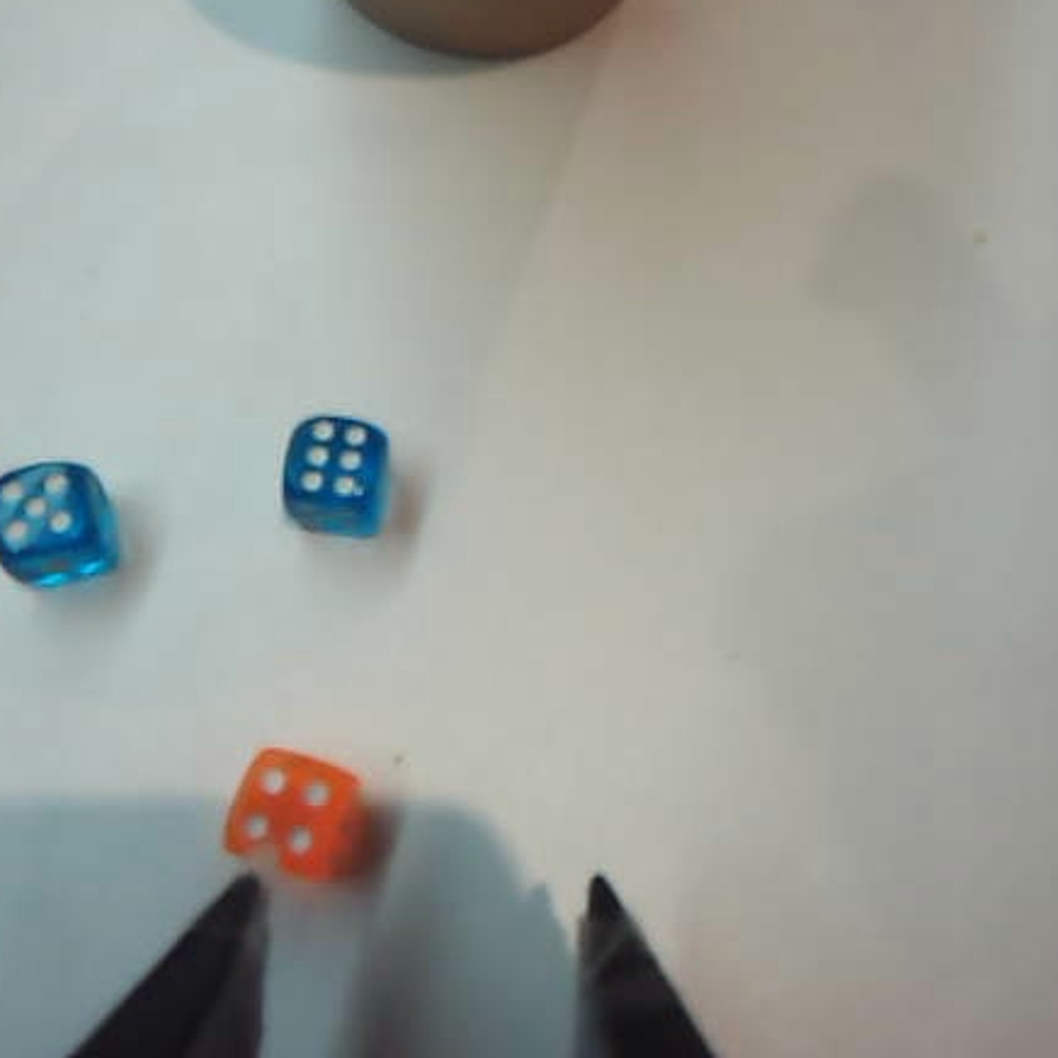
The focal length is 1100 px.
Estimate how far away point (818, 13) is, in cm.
18.0
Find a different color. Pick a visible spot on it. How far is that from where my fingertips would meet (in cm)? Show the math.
Where the fingertips would meet: at (420, 920), depth ≈ 9.5 cm
Different color: at (297, 811), depth ≈ 11.8 cm
Forward = object depth − fingertip depth = 11.8 − 9.5 = 2.3 cm
Right of the fingertips ≈ -1.5 cm
Down from the fingertips ≈ -0.2 cm
Total distance = √(forward² + right² + down²) = √(2.3² + (-1.5)² + (-0.2)²) = 2.8 cm
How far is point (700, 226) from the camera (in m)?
0.163
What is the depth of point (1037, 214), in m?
0.167
